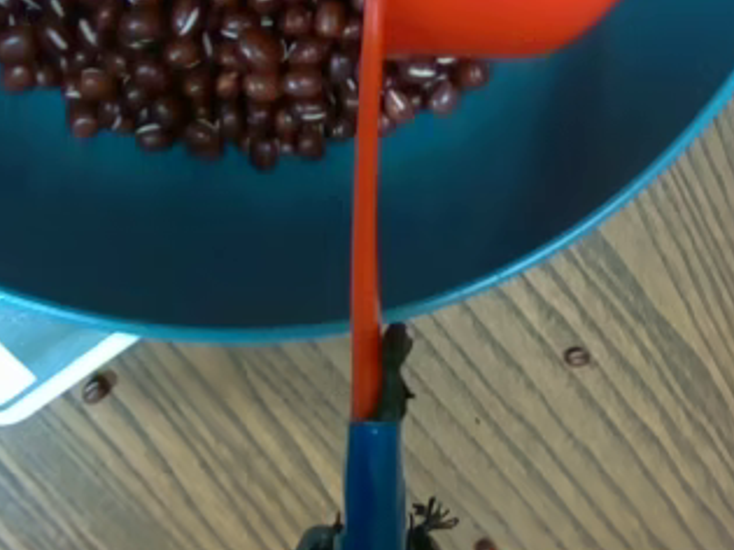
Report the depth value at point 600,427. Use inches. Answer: approximately 9.8 in
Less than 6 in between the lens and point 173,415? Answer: no
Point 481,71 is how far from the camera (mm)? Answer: approximately 149 mm
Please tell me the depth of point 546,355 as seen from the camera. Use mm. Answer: approximately 237 mm
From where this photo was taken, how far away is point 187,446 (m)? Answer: approximately 0.226 m
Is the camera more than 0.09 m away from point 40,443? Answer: yes
